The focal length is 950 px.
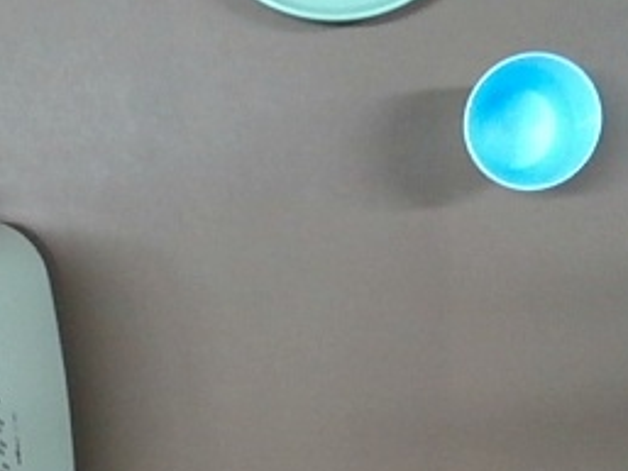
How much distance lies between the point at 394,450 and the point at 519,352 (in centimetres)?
10.9

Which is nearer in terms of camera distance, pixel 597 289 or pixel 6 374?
pixel 6 374

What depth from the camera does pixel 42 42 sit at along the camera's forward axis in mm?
650

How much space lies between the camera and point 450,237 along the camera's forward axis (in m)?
0.65

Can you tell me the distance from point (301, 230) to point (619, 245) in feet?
0.70

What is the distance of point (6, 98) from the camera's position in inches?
25.73

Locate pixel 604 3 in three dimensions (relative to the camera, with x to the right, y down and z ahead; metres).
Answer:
(0.185, -0.146, 0.635)

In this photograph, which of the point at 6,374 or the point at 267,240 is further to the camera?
the point at 267,240

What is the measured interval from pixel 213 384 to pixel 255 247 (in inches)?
3.96

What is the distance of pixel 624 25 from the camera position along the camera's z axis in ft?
2.08

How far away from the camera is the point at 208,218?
0.65 meters

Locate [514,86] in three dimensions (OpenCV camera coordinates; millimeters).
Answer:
(123, -90, 604)

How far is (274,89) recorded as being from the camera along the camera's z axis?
646 mm

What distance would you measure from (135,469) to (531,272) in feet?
1.02

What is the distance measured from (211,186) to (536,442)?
286 mm

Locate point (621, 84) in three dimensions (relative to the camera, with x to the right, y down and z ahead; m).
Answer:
(0.199, -0.096, 0.637)

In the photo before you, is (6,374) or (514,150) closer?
(6,374)

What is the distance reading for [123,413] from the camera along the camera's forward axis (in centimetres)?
66.3

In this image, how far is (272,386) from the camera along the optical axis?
2.156ft

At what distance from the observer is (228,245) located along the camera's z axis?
0.65 meters

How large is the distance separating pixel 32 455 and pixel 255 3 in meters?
0.33
